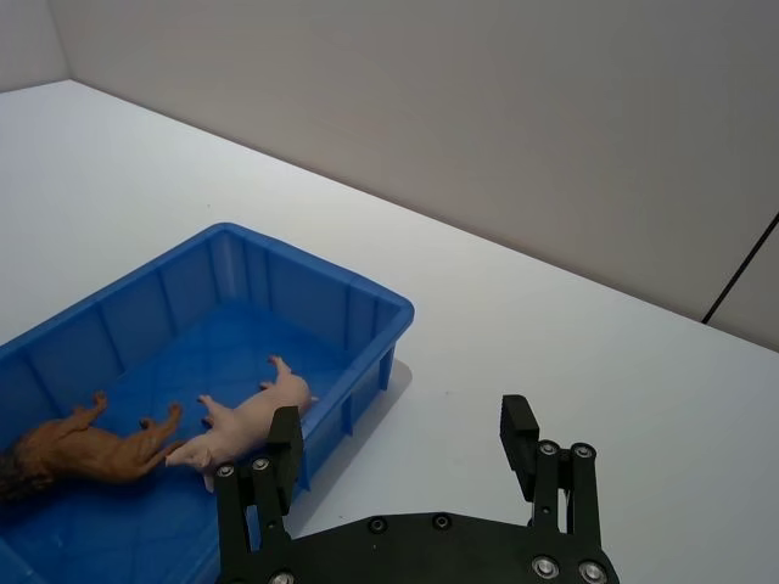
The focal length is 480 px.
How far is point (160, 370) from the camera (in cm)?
34.5
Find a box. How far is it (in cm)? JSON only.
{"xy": [353, 292], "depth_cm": 34.2}
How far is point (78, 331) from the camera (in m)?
0.293
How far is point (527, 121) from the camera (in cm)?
45.3
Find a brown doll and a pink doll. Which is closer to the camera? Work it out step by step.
Brown doll: pixel (91, 449), depth ~ 26.6 cm
Pink doll: pixel (257, 415), depth ~ 30.0 cm
Depths: 26.6 < 30.0
Closer to the camera: brown doll
